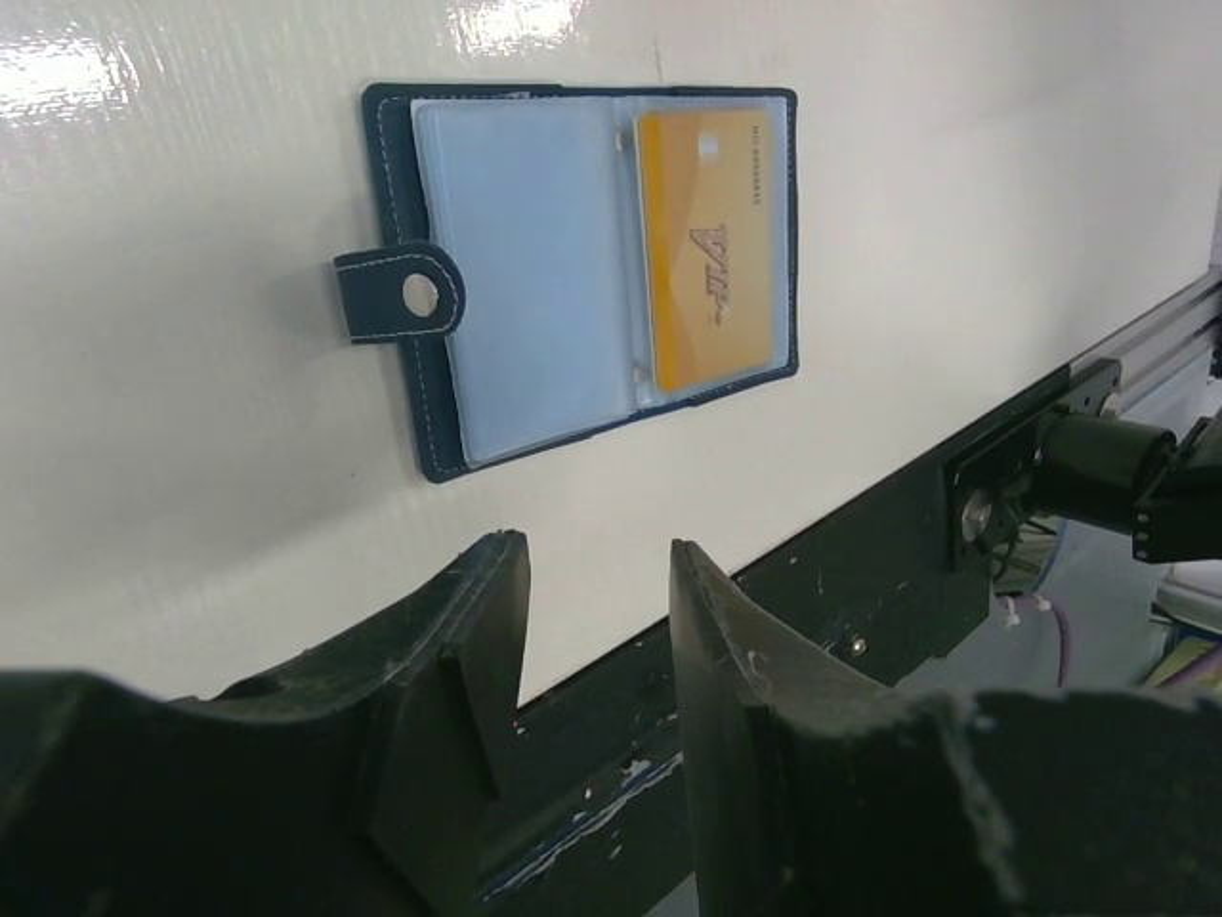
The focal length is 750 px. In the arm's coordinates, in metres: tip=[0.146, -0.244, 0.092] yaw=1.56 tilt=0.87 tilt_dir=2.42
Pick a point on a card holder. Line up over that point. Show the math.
Card holder: at (596, 310)
Going straight down, the gripper lands at: (434, 463)
Gap right in the picture ≈ 0.054 m
Gap up in the picture ≈ 0.040 m
Picture right, in the arm's axes = (cos(yaw), sin(yaw)) = (cos(1.56), sin(1.56)) = (0.011, 1.000)
Picture up, in the arm's axes = (-sin(yaw), cos(yaw)) = (-1.000, 0.011)
Move = gap right · picture right + gap up · picture up = 0.054 · (0.011, 1.000) + 0.040 · (-1.000, 0.011) = (-0.039, 0.054) m
New position = tip + move = (0.146, -0.244) + (-0.039, 0.054) = (0.107, -0.190) m
Length of the move = √((-0.039)² + 0.054²) = 0.067 m
Lined up before the move (within 0.02 m)? 0.067 ≥ 0.02, so no
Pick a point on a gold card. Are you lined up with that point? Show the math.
Gold card: at (707, 157)
Going straight down, the gripper lands at: (434, 463)
Gap right in the picture ≈ 0.096 m
Gap up in the picture ≈ 0.087 m
Picture right, in the arm's axes = (cos(yaw), sin(yaw)) = (cos(1.56), sin(1.56)) = (0.011, 1.000)
Picture up, in the arm's axes = (-sin(yaw), cos(yaw)) = (-1.000, 0.011)
Move = gap right · picture right + gap up · picture up = 0.096 · (0.011, 1.000) + 0.087 · (-1.000, 0.011) = (-0.086, 0.097) m
New position = tip + move = (0.146, -0.244) + (-0.086, 0.097) = (0.060, -0.147) m
Length of the move = √((-0.086)² + 0.097²) = 0.130 m
Lined up (within 0.02 m)? 0.130 ≥ 0.02, so no
